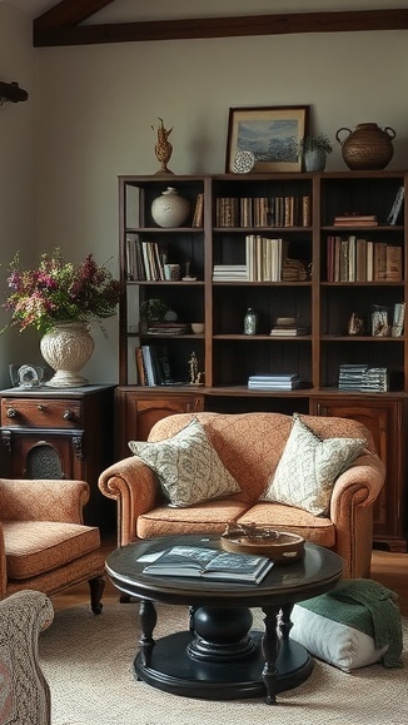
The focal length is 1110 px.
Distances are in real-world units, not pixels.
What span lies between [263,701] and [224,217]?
350 centimetres

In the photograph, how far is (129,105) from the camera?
289 inches

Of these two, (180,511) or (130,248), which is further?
(130,248)

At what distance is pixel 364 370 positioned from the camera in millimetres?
6624

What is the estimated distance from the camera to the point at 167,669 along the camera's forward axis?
4.25m

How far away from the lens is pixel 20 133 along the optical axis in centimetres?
724

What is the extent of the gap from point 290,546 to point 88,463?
2442 mm

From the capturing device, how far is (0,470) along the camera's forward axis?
6920 millimetres

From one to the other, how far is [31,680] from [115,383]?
4.31 m

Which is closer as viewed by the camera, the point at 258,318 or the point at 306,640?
the point at 306,640

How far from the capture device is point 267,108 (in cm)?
706

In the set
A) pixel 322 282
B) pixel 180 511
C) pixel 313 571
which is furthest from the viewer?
pixel 322 282

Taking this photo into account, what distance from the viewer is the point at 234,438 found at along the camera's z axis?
570 cm

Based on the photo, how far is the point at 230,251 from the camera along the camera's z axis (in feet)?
23.6

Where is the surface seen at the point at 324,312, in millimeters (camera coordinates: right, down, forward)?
(774, -321, 7101)

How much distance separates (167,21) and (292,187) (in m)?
1.37

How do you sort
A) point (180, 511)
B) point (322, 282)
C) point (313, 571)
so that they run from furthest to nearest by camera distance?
1. point (322, 282)
2. point (180, 511)
3. point (313, 571)

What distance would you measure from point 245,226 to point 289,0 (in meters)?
1.51

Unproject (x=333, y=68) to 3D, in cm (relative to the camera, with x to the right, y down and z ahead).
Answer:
(82, -187, 699)

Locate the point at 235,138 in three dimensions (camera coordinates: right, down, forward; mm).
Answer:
(204, -1429, 7057)

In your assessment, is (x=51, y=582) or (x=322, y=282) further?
(x=322, y=282)

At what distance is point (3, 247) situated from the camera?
7007 mm

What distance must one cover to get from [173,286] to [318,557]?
3.21 metres
